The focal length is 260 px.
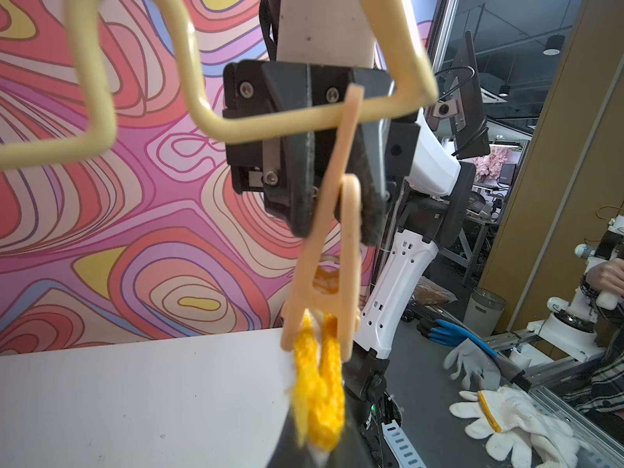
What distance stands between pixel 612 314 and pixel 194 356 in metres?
1.139

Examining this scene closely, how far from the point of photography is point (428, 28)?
633 mm

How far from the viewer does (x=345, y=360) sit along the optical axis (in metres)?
0.085

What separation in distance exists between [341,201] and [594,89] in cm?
269.4

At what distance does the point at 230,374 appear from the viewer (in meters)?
0.518

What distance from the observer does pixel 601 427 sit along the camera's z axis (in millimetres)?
607

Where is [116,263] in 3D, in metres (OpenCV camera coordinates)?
(-0.398, 0.056, 0.539)

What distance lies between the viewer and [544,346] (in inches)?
32.55

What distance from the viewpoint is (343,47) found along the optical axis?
13.4 centimetres

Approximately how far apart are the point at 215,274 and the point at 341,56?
0.573m

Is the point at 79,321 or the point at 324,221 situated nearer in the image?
the point at 324,221

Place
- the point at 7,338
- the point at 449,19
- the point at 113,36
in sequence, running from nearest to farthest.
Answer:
the point at 113,36 → the point at 7,338 → the point at 449,19

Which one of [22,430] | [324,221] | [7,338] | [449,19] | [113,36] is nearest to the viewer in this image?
[324,221]

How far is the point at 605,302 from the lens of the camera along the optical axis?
68.2cm

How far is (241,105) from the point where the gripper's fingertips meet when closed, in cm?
11.7

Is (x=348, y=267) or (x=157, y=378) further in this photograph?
(x=157, y=378)

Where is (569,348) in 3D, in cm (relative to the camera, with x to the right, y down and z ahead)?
(75.2, 31.4, 75.3)

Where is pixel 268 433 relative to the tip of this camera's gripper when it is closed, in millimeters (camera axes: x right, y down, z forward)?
(-73, 253, 331)

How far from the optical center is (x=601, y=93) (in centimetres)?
169.5

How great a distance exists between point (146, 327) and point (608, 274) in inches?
45.44

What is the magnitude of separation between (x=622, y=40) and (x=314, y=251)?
2773mm

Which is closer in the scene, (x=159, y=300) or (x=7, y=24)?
(x=7, y=24)

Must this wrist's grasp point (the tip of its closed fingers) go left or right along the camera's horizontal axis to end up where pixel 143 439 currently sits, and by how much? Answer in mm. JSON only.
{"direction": "left", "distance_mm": 247}

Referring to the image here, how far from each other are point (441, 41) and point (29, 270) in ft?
3.237

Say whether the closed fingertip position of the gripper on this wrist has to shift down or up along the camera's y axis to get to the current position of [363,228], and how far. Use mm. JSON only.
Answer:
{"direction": "up", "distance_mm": 50}

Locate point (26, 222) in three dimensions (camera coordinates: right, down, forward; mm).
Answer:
(-501, -19, 467)

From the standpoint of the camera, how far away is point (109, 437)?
1.260 ft
